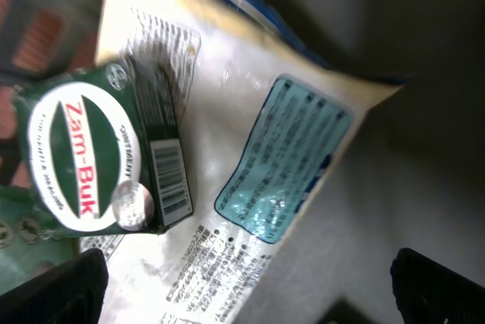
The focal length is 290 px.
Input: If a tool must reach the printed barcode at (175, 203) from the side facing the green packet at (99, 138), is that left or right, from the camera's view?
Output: Left.
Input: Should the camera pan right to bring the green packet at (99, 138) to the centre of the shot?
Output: No.
